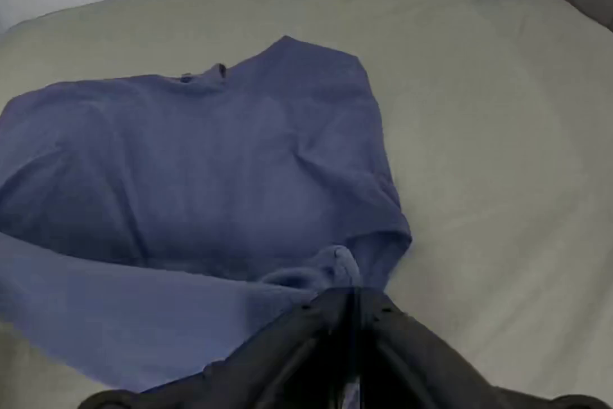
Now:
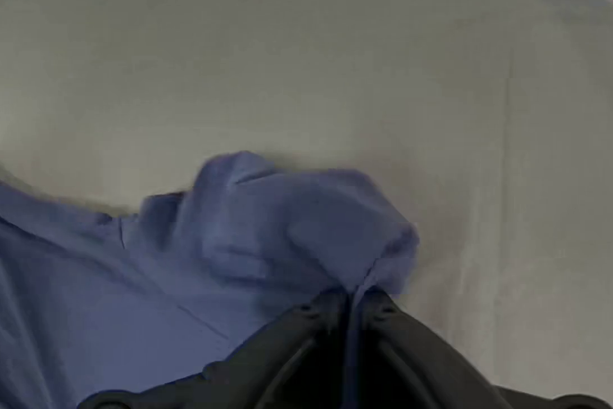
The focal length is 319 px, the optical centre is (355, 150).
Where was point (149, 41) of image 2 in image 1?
[177, 42]
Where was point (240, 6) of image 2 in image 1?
[240, 17]
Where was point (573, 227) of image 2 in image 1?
[478, 106]
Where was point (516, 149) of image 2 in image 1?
[432, 70]
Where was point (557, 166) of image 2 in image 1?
[463, 77]
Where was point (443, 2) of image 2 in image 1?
[383, 2]
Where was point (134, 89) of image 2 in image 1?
[173, 67]
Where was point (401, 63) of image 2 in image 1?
[352, 36]
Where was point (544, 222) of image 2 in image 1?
[454, 103]
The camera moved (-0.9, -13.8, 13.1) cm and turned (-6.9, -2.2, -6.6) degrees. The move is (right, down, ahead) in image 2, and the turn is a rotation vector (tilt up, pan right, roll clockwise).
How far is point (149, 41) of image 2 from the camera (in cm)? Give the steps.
Match in image 1: (177, 42)
Lens distortion: too large to triangulate
Estimated depth ≈ 31.6 cm
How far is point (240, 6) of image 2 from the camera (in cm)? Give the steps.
Match in image 1: (240, 17)
Lens distortion: too large to triangulate
Estimated depth ≈ 36.3 cm
